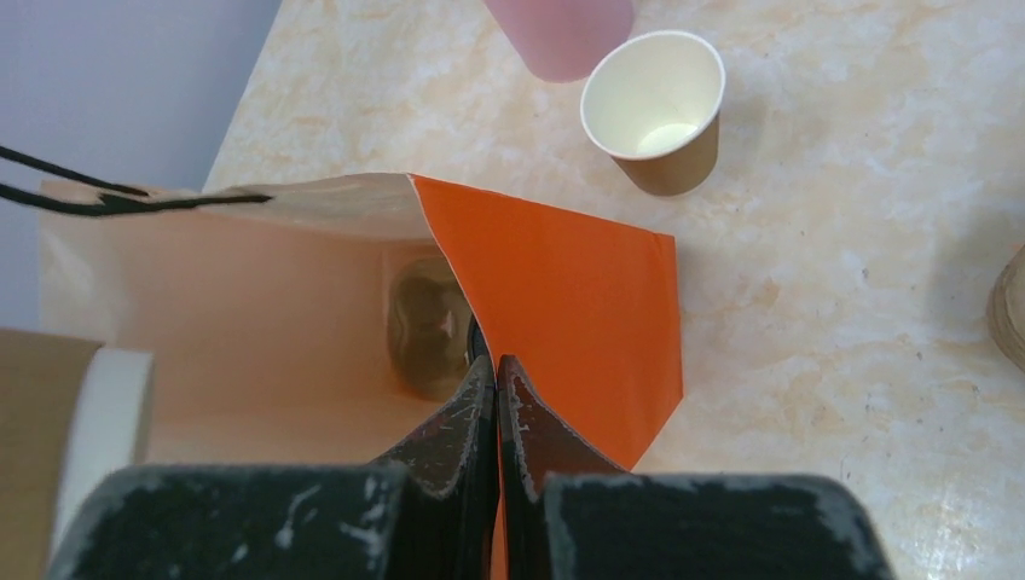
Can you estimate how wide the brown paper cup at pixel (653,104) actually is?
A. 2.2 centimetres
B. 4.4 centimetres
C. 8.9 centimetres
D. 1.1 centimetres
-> C
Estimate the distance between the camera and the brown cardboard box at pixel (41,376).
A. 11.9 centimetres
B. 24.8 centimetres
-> A
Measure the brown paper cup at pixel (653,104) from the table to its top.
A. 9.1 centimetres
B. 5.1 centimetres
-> A
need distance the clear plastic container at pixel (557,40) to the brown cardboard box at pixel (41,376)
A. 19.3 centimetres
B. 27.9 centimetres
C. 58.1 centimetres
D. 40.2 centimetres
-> D
